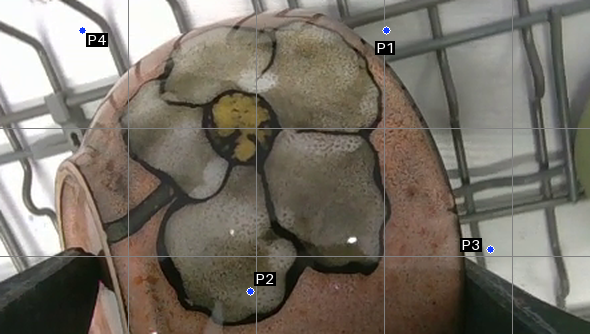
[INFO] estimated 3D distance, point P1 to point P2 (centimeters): 12.8
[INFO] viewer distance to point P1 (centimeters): 20.7
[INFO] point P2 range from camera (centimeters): 10.9
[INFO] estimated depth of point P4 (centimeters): 22.1
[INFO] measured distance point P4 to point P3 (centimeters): 18.1
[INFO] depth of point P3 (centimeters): 23.3
